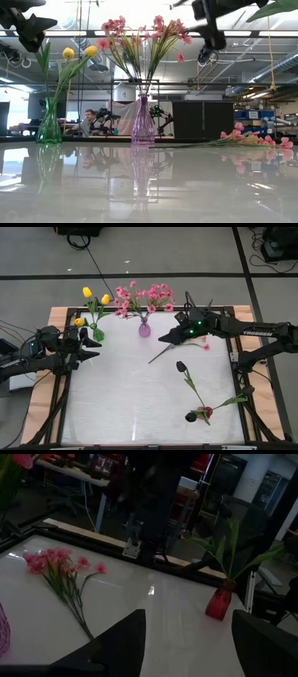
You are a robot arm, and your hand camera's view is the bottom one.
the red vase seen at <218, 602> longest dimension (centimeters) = 11.6
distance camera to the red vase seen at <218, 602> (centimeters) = 62.0
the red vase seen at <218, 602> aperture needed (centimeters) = 4.9
